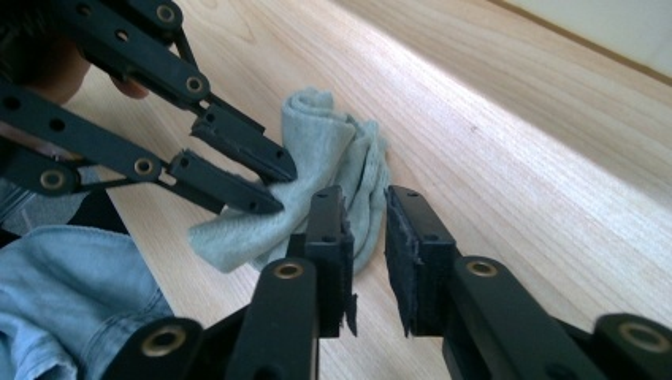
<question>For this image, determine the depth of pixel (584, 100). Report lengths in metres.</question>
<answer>about 0.141 metres</answer>
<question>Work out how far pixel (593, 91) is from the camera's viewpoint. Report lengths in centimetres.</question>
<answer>about 14.2 centimetres</answer>
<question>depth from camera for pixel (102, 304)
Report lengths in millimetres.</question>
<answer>about 262 millimetres</answer>
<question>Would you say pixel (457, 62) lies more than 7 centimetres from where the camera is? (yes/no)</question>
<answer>yes</answer>
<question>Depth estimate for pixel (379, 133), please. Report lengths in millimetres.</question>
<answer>about 161 millimetres</answer>
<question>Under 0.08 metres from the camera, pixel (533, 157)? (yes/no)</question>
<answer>no</answer>
